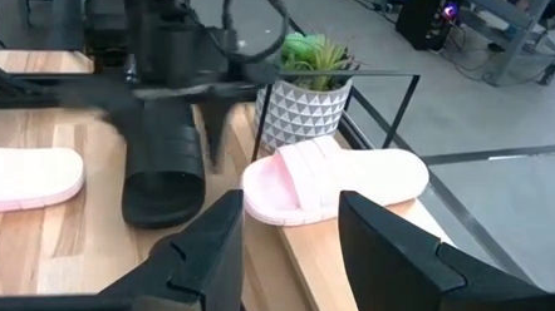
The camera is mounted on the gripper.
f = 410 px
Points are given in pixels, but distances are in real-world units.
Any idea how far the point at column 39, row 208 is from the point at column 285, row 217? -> 282 millimetres.
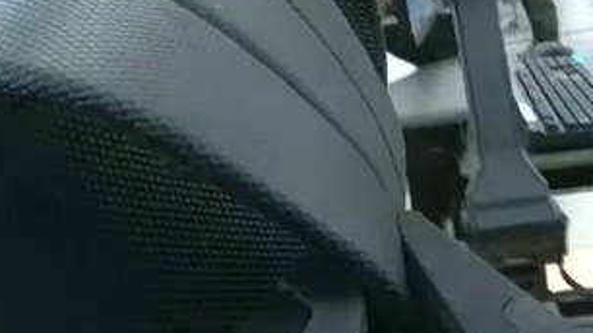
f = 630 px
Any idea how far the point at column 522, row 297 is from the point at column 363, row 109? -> 42 millimetres.
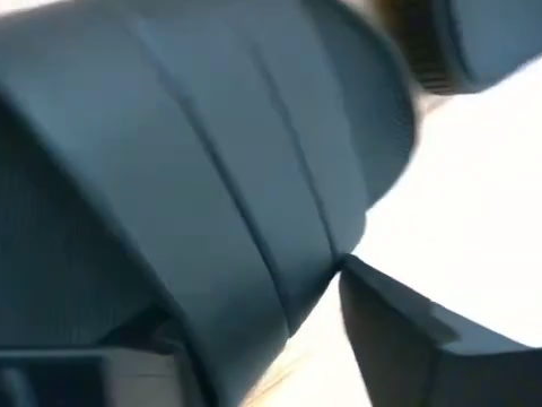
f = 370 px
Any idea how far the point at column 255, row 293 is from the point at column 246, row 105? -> 42 millimetres.
